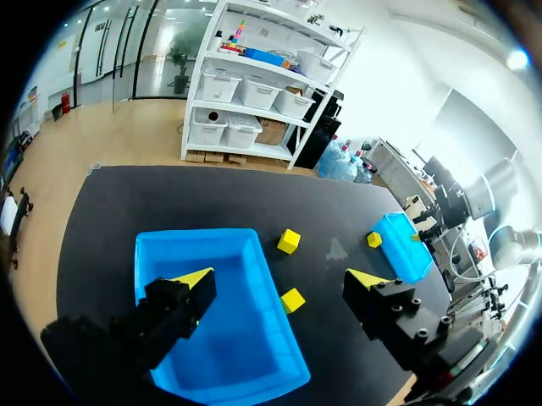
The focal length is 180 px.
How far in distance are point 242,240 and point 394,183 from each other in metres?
3.40

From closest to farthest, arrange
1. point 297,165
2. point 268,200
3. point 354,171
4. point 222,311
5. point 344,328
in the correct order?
point 222,311 < point 344,328 < point 268,200 < point 354,171 < point 297,165

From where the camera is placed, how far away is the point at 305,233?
38.7cm

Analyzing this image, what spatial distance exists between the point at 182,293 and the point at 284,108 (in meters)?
1.56

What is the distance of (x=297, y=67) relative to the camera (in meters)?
1.19

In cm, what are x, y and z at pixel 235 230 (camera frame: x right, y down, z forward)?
(-6.1, 3.4, 24.6)

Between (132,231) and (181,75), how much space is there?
2891mm

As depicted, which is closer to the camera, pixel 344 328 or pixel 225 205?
pixel 344 328

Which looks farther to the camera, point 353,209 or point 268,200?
point 353,209

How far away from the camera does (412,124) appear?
238.2 cm

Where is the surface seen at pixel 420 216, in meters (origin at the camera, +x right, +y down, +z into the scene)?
(0.439, 0.029, 0.426)

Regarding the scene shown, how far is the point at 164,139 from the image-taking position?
145.8 centimetres

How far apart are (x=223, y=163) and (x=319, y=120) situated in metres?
1.01

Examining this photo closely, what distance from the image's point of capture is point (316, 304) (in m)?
0.28

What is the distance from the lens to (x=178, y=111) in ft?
6.26

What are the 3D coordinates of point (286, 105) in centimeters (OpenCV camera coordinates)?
(6.4, -85.5, 132.9)

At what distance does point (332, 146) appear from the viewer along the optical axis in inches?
73.58

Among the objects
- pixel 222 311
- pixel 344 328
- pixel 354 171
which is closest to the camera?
pixel 222 311

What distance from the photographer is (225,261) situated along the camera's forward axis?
0.27 m

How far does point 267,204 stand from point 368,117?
102.75 inches

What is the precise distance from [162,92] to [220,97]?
1.90 meters

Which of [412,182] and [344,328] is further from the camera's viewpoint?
[412,182]

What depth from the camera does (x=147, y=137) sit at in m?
1.37
